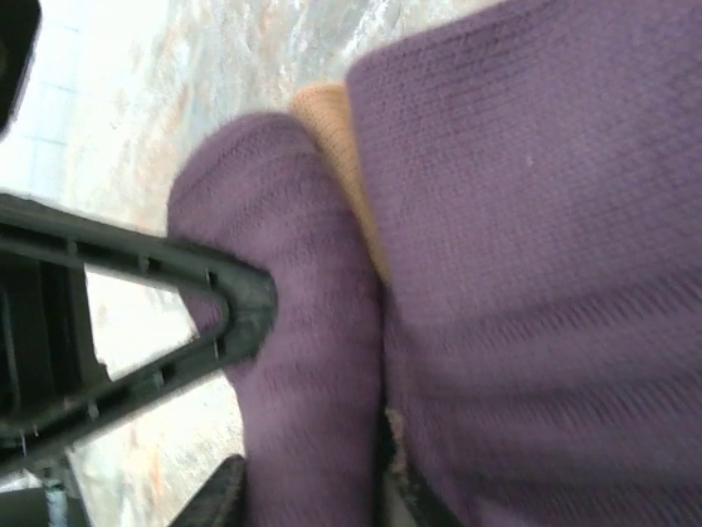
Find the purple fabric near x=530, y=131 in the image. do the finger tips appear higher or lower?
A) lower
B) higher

A

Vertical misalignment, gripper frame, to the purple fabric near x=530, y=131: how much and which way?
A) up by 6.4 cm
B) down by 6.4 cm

A

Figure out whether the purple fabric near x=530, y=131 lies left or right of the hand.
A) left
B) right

B

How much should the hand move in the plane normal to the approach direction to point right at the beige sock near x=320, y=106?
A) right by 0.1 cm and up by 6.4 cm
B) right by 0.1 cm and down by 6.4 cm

A

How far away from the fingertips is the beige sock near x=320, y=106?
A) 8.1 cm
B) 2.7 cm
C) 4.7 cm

A

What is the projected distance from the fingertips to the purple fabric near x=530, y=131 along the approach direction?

0.9 cm

